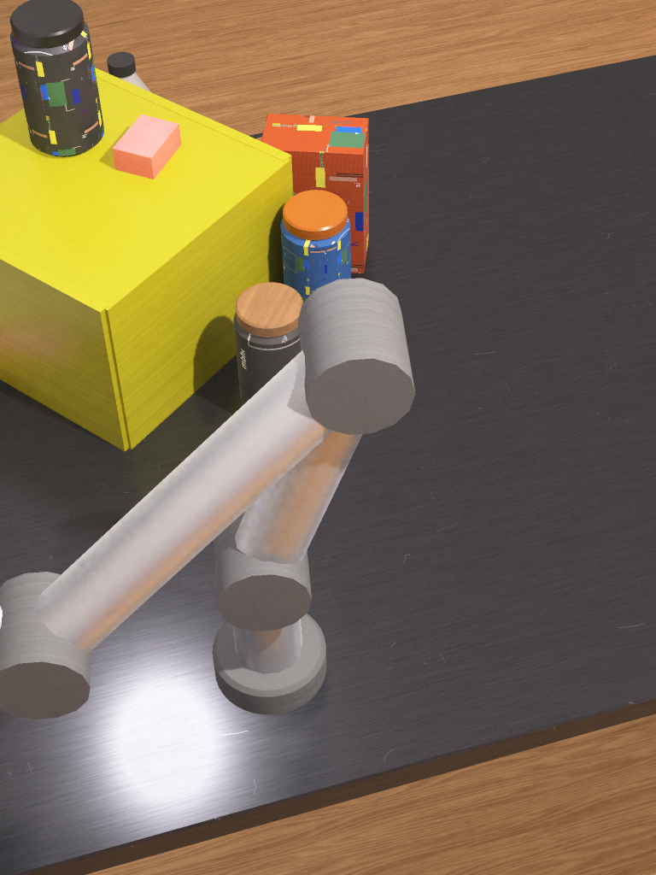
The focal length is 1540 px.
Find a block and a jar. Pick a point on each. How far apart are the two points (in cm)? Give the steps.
Block: at (147, 146), depth ≈ 149.1 cm
Jar: at (56, 77), depth ≈ 145.2 cm
Difference in the image plane ≈ 9.9 cm
Depth difference = 149.1 - 145.2 = 3.9 cm
Total distance = √(difference in the image plane² + depth difference²) = √(9.9² + 3.9²) = 10.6 cm
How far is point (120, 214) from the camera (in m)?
1.46
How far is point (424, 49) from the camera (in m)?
3.52
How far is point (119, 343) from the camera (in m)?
1.41
